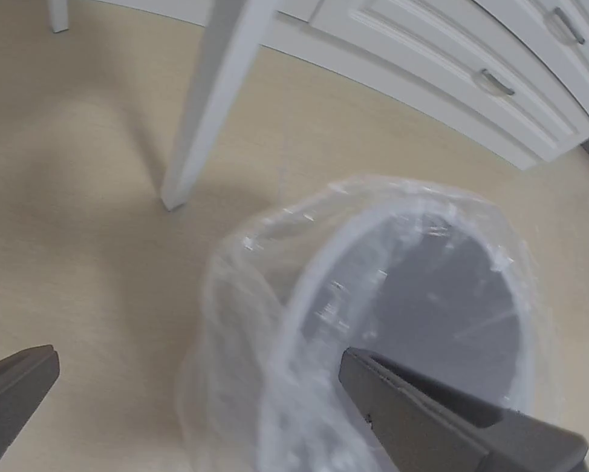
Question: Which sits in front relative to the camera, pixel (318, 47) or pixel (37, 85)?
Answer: Pixel (37, 85).

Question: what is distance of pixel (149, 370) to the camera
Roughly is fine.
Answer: About 302 mm.

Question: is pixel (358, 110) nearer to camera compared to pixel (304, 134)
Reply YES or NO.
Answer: NO.

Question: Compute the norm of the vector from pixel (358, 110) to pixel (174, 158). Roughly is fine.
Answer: About 433 mm.

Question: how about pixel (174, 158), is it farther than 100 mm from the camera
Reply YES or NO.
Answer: YES.

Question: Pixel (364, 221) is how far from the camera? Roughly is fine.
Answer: About 176 mm.

